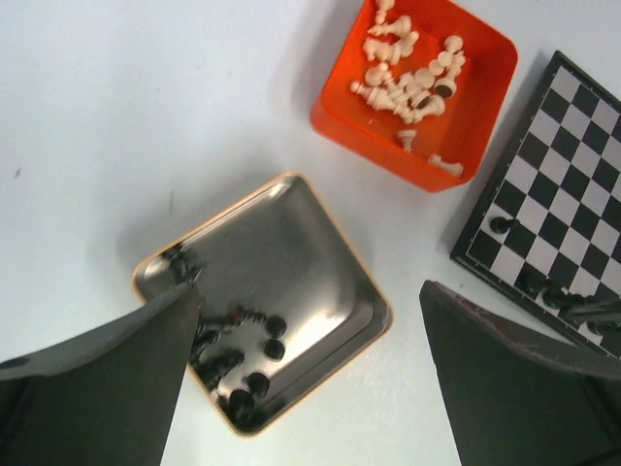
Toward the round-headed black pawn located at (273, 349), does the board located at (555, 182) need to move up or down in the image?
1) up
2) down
2
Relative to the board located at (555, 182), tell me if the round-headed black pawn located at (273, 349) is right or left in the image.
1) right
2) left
2
